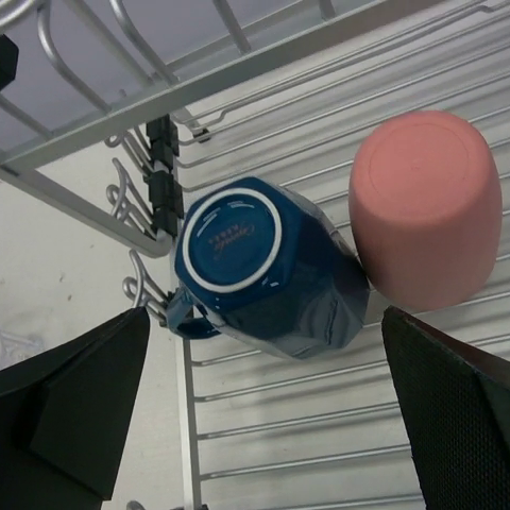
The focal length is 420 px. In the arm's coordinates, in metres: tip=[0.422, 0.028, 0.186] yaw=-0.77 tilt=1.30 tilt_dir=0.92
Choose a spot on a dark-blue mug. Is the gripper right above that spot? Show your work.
Dark-blue mug: at (264, 267)
Spot straight below the gripper: (311, 343)
Offset right in the picture ≈ -0.003 m
Offset up in the picture ≈ 0.021 m
Picture right, in the arm's axes = (cos(yaw), sin(yaw)) = (cos(-0.77), sin(-0.77)) = (0.718, -0.696)
Picture up, in the arm's axes = (-sin(yaw), cos(yaw)) = (0.696, 0.718)
Move = offset right × picture right + offset up × picture up = -0.003 × (0.718, -0.696) + 0.021 × (0.696, 0.718) = (0.012, 0.017) m
Target = tip + move = (0.422, 0.028) + (0.012, 0.017) = (0.434, 0.045) m
Distance to move = √(0.012² + 0.017²) = 0.021 m
Lined up (within 0.02 m)? 0.021 ≥ 0.02, so no
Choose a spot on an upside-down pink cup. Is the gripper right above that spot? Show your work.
Upside-down pink cup: at (427, 207)
Spot straight below the gripper: (311, 343)
Offset right in the picture ≈ 0.060 m
Offset up in the picture ≈ 0.039 m
Picture right, in the arm's axes = (cos(yaw), sin(yaw)) = (cos(-0.77), sin(-0.77)) = (0.718, -0.696)
Picture up, in the arm's axes = (-sin(yaw), cos(yaw)) = (0.696, 0.718)
Move = offset right × picture right + offset up × picture up = 0.060 × (0.718, -0.696) + 0.039 × (0.696, 0.718) = (0.070, -0.014) m
Target = tip + move = (0.422, 0.028) + (0.070, -0.014) = (0.492, 0.014) m
Distance to move = √(0.070² + (-0.014)²) = 0.071 m
Lined up (within 0.02 m)? 0.071 ≥ 0.02, so no
